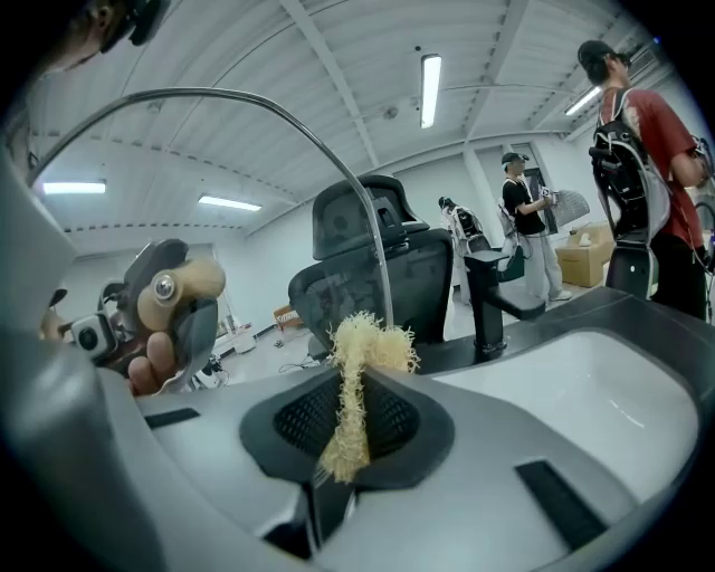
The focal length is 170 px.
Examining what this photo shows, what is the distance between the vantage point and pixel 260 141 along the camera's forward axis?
166.9 centimetres

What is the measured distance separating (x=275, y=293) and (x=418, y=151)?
4.580 metres

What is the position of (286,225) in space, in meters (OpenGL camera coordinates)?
(-1.660, 1.392, -3.812)

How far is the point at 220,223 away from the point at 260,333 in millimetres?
2943

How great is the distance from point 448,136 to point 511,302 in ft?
13.117

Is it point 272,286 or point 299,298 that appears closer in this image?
point 299,298

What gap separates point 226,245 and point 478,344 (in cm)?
499.0

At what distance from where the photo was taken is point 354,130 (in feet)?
6.645

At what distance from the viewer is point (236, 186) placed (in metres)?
2.095

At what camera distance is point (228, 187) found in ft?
7.167

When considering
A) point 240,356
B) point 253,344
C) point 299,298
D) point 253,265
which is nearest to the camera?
point 299,298

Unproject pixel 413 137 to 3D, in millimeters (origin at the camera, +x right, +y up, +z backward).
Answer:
(1081, 2656, -2443)

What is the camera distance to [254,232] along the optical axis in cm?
409.7

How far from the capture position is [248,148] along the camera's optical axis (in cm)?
168.3

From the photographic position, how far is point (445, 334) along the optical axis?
1.986ft

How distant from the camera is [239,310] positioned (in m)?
3.709

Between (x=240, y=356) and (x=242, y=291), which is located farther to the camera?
(x=242, y=291)

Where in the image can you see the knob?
(171, 285)
